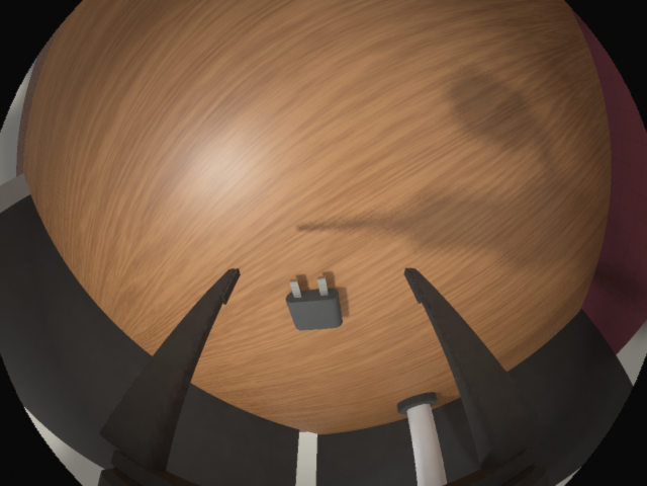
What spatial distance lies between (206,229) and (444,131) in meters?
0.191

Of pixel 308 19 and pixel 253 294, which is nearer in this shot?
pixel 308 19

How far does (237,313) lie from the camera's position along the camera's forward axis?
0.650 ft

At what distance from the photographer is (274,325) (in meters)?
0.205

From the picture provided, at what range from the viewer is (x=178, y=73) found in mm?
92

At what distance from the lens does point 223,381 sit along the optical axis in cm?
29.5

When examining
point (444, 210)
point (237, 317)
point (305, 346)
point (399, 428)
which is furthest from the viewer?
point (399, 428)

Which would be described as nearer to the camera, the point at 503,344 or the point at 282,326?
the point at 282,326

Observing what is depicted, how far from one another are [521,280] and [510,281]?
0.083 feet

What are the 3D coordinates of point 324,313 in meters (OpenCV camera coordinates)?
(0.000, 0.059, 0.171)

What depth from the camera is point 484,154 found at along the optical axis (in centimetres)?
11.8

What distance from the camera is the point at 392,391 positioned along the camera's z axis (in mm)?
299

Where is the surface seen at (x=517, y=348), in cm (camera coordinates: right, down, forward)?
(40.3, 22.0, 27.1)

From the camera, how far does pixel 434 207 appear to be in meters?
0.141

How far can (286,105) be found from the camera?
11.1cm

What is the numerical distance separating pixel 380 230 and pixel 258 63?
5.67 inches

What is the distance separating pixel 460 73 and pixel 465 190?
0.089 m
